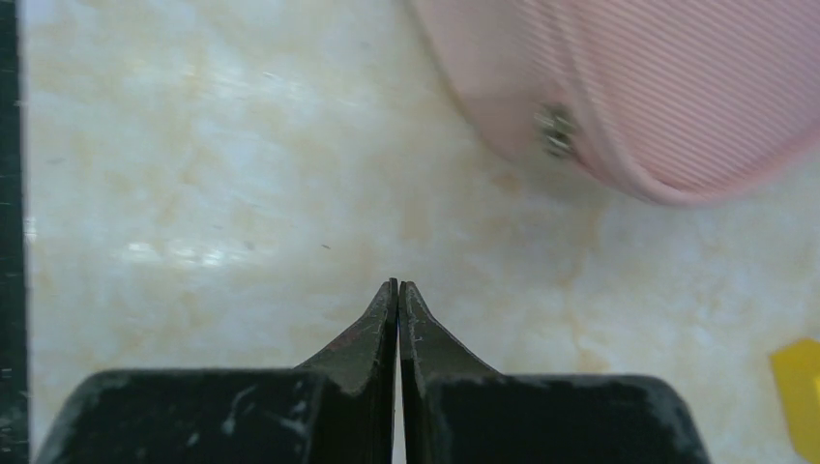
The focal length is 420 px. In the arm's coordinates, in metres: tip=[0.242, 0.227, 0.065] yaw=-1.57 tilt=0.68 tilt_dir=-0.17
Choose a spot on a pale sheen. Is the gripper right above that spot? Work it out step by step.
Pale sheen: at (263, 169)
Where the gripper would land: (385, 255)
Offset right in the image ≈ -0.054 m
Offset up in the image ≈ 0.041 m
Image right, in the arm's axes = (cos(yaw), sin(yaw)) = (cos(-1.57), sin(-1.57)) = (0.001, -1.000)
Image up, in the arm's axes = (-sin(yaw), cos(yaw)) = (1.000, 0.001)
Move = offset right * image right + offset up * image up = -0.054 * (0.001, -1.000) + 0.041 * (1.000, 0.001) = (0.041, 0.054) m
New position = tip + move = (0.242, 0.227) + (0.041, 0.054) = (0.283, 0.281) m
Length of the move = sqrt(0.041^2 + 0.054^2) = 0.068 m
Lined up (within 0.02 m)? 0.068 >= 0.02, so no
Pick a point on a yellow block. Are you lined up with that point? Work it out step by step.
Yellow block: at (795, 360)
Where the gripper would land: (385, 255)
Offset right in the image ≈ 0.227 m
Offset up in the image ≈ -0.063 m
Image right, in the arm's axes = (cos(yaw), sin(yaw)) = (cos(-1.57), sin(-1.57)) = (0.001, -1.000)
Image up, in the arm's axes = (-sin(yaw), cos(yaw)) = (1.000, 0.001)
Move = offset right * image right + offset up * image up = 0.227 * (0.001, -1.000) + (-0.063) * (1.000, 0.001) = (-0.063, -0.227) m
New position = tip + move = (0.242, 0.227) + (-0.063, -0.227) = (0.179, 0.000) m
Length of the move = sqrt((-0.063)^2 + (-0.227)^2) = 0.236 m
Lined up (within 0.02 m)? 0.236 >= 0.02, so no
